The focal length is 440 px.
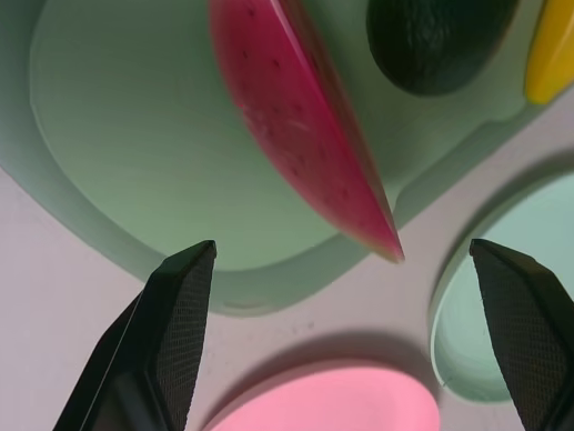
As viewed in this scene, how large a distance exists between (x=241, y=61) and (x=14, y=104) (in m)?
0.096

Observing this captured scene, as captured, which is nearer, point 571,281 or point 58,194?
point 58,194

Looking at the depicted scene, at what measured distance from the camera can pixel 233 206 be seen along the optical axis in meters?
0.221

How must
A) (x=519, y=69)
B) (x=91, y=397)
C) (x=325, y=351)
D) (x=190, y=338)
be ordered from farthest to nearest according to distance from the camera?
(x=325, y=351) > (x=519, y=69) > (x=190, y=338) > (x=91, y=397)

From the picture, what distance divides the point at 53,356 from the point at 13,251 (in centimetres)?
6.4

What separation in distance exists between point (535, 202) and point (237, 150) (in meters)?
0.184

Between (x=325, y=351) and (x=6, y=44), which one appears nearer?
(x=6, y=44)

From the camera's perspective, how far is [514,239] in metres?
0.269

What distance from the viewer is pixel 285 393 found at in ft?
0.908

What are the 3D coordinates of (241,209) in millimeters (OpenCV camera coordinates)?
(-23, -3, 222)

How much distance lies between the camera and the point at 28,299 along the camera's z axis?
0.218 metres

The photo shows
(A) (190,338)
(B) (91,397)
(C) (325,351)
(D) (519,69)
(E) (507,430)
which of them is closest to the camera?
(B) (91,397)

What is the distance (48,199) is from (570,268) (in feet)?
1.052

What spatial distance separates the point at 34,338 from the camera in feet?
0.747

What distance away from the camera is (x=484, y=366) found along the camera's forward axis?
1.011 feet

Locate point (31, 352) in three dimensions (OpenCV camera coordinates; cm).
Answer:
(-13.3, 7.2, 23.0)

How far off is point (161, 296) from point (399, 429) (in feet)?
0.919

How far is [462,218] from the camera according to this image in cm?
25.8

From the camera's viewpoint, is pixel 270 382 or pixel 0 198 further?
pixel 270 382

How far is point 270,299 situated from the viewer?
9.81 inches

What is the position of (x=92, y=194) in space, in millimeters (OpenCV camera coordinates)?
(-89, -9, 204)

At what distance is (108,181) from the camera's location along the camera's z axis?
0.203 m

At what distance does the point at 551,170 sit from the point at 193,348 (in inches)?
9.78
